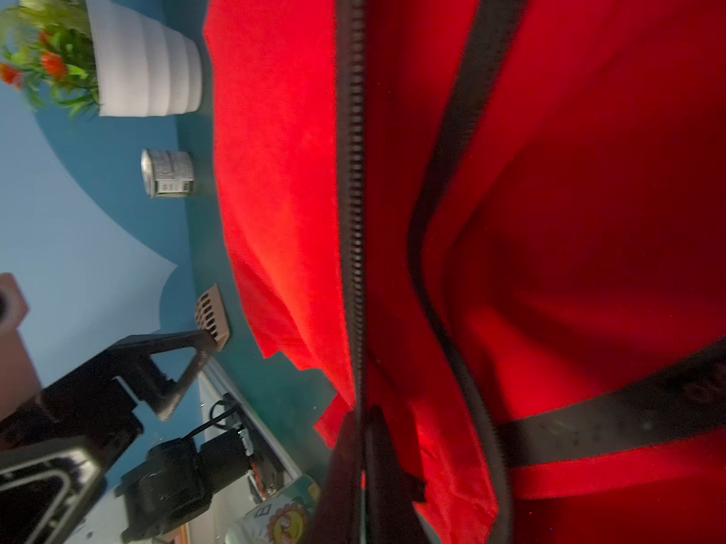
What's the as-the-crow-flies distance from the point at 175,397 to the point at 24,420 (m)?
Around 0.077 meters

dist the point at 546,466 to the point at 96,521 (m)?
Around 0.468 meters

Can you tell how far the point at 96,521 is from the camera (m)?
Around 0.349 meters

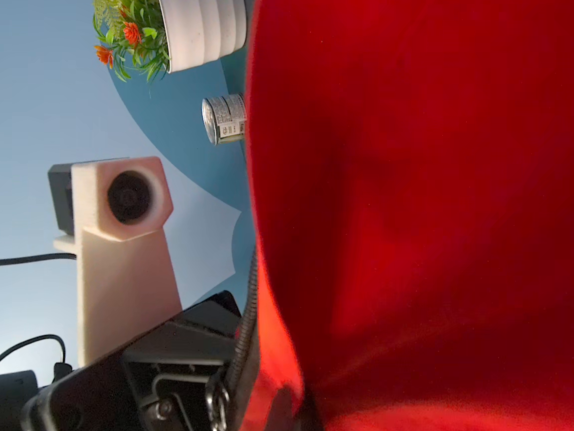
What's the as-the-crow-flies distance from the point at 8,160 to the point at 118,11 (m)?
Around 0.342 meters

dist the point at 95,363 to the point at 111,100 (m)?
Around 0.613 meters

Can you tell how far the point at 111,100 is from the camera (m)?
Around 0.620 meters

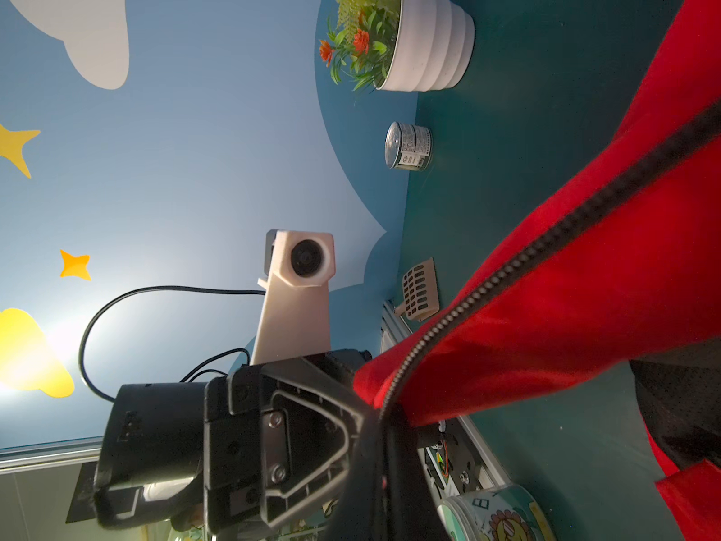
What's the as-the-crow-flies distance from the point at 524,502 to the point at 148,500 (m)?
Around 0.314 meters

dist the point at 107,257 to the point at 47,194 (m)?
Around 0.130 meters

Can you tell how far the point at 561,511 is from the camera (m)?
Around 0.277 meters

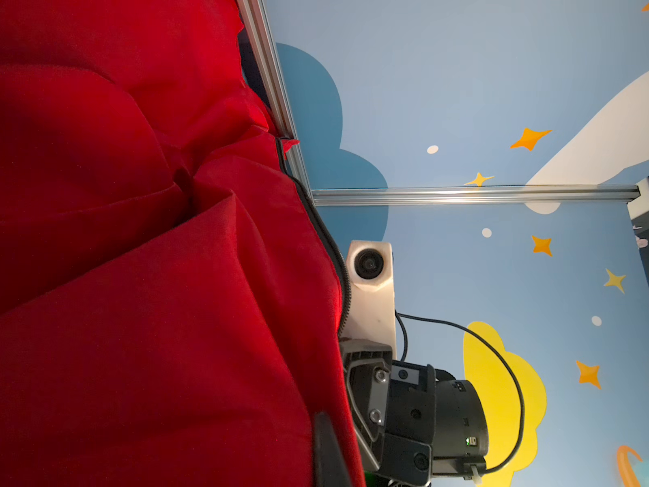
What's the as-the-crow-flies distance from the point at 557,154 to the point at 382,423 (m)?
Around 0.770 meters

dist the point at 390,200 to the point at 429,429 (m)?
Around 0.711 meters

Can you tell how far the point at 557,154 is from the camera (m)?
Around 0.667 meters

